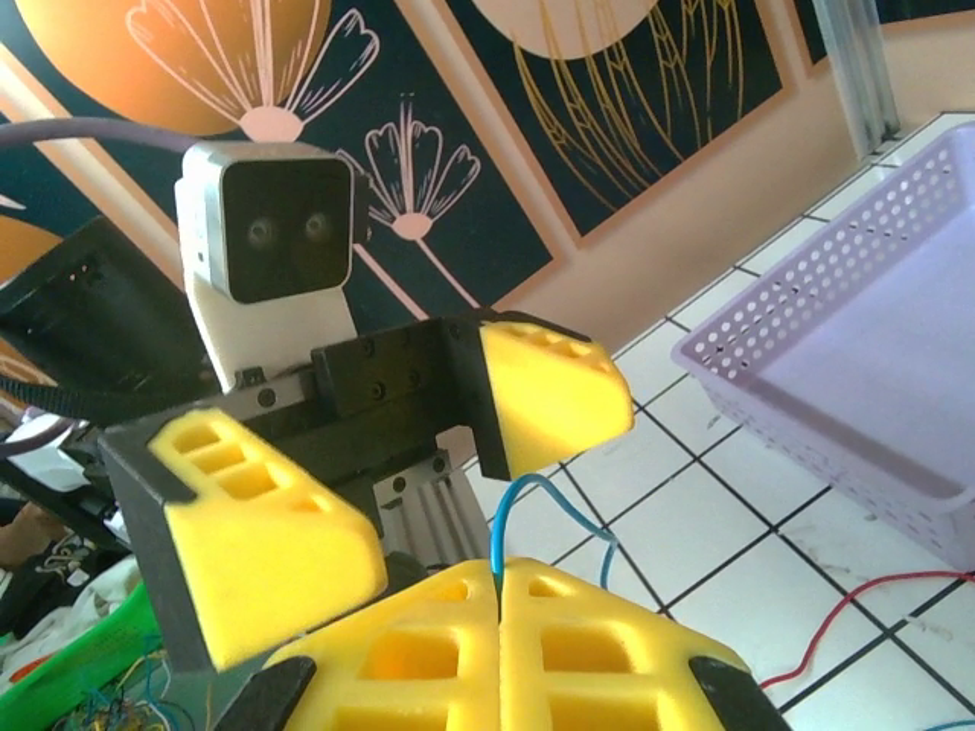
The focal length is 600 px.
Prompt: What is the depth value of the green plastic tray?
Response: 728 mm

